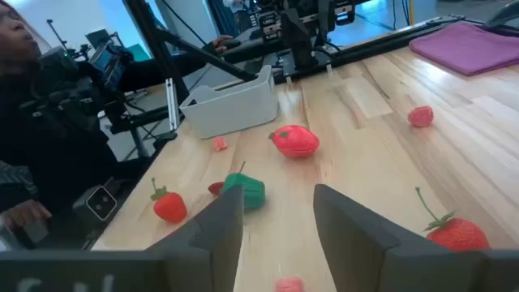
which direction should the robot hand go, and how much, to face the red strawberry at pixel x=170, y=209 straight on
In millimetres, please.
=> 129 mm to the left, then 146 mm down
How far left/right must the TCP travel to sit in line with the red fruit at pixel x=296, y=142, in millimetres?
=> 43 mm to the right
What distance along the pointing axis separates the jaws from the red strawberry at pixel x=170, y=209, in millimetres?
=> Approximately 205 mm
